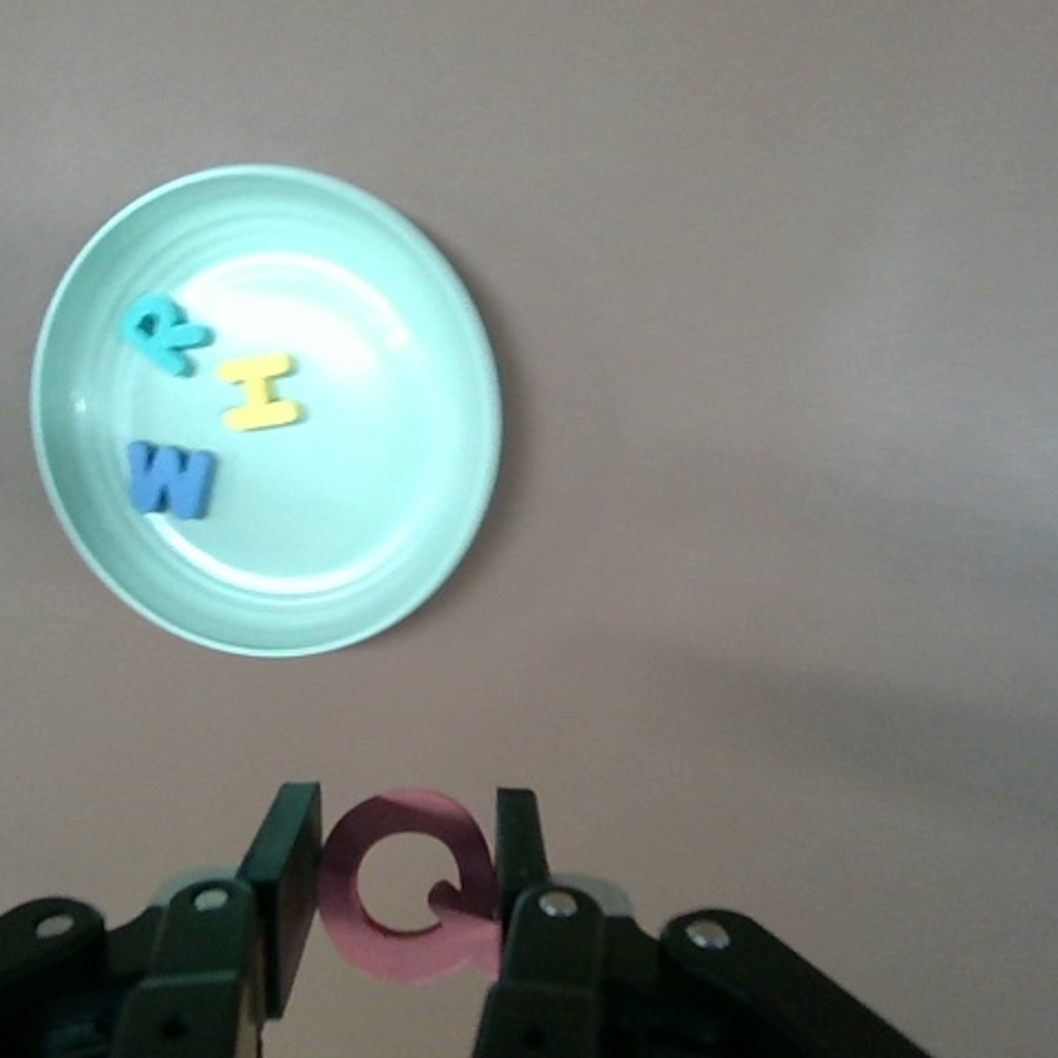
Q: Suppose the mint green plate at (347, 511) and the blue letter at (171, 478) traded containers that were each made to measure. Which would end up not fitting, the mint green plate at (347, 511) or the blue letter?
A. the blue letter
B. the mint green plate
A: B
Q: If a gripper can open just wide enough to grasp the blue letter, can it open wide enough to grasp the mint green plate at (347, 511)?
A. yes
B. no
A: B
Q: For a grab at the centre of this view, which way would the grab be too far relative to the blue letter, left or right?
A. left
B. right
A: B
